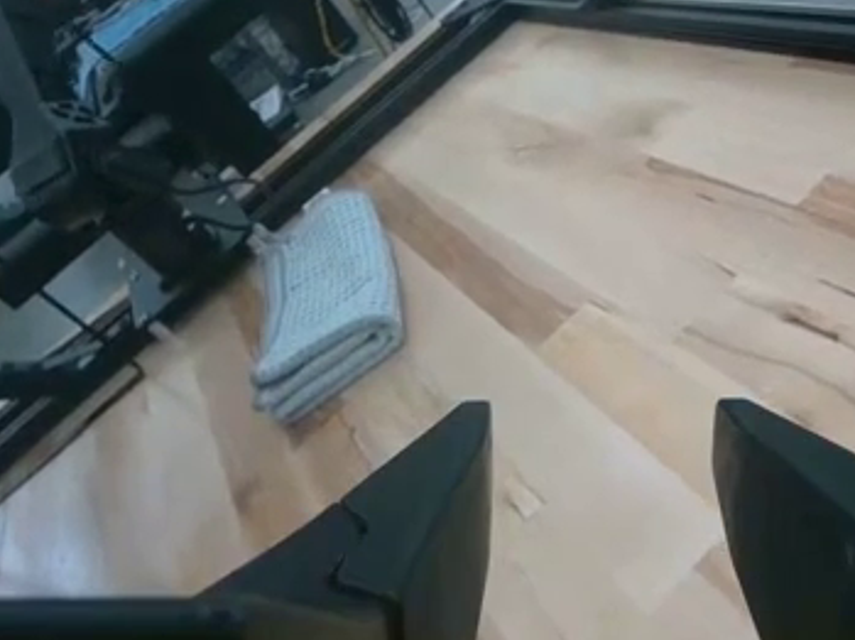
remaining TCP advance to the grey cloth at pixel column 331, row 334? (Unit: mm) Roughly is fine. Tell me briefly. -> Approximately 325 mm.
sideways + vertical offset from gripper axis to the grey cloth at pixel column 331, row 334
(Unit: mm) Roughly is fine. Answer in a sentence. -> Move 124 mm to the left and 129 mm down.
